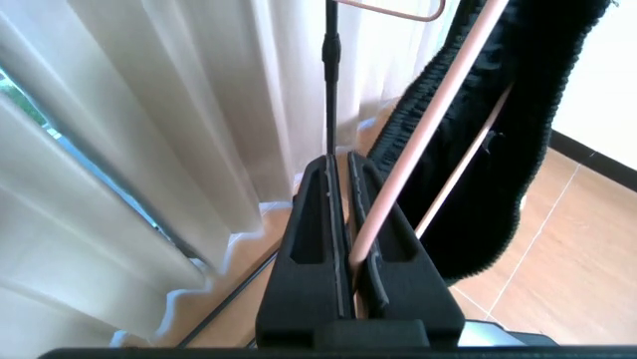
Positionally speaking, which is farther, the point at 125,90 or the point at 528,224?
the point at 528,224

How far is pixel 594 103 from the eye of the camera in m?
1.22

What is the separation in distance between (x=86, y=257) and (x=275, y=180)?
59.5 cm

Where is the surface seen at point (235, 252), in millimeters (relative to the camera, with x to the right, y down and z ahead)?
(-314, 280, 1250)

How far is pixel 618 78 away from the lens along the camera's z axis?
112.9 cm

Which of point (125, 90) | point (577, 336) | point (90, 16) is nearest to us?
point (90, 16)

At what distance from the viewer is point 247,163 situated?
3.490ft

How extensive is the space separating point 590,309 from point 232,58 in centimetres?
134.1

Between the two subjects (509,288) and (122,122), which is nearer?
(122,122)

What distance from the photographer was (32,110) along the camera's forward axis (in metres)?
0.50

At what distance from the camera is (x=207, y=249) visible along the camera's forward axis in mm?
1055

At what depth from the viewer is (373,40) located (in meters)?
1.10

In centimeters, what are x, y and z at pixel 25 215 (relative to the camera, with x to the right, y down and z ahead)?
(-54.8, 6.7, 60.4)

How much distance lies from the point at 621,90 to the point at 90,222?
168.9 centimetres

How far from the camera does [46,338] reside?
2.607 feet

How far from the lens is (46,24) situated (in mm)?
453

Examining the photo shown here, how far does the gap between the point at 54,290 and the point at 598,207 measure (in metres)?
1.77

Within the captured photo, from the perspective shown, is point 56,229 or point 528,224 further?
point 528,224

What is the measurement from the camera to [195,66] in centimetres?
69.4

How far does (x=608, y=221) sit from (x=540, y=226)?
25.6 cm

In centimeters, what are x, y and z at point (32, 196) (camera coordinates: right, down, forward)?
(-52.9, 3.2, 59.8)

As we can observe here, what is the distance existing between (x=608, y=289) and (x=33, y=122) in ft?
5.29

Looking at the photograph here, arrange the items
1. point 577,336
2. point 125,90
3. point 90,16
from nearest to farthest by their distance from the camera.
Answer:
point 90,16
point 125,90
point 577,336
